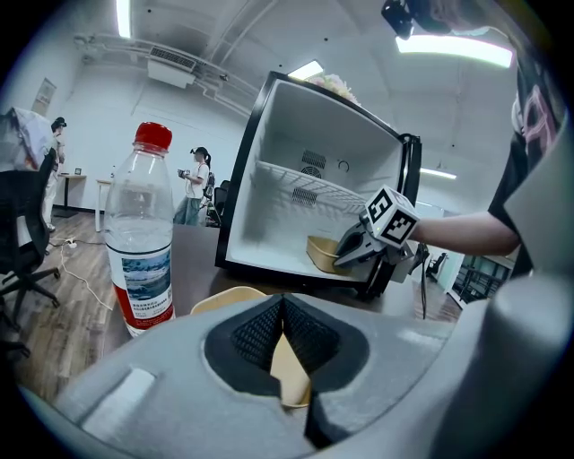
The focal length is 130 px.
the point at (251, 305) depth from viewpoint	86 mm.
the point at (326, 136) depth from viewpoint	377 mm.
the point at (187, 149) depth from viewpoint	2211 mm.
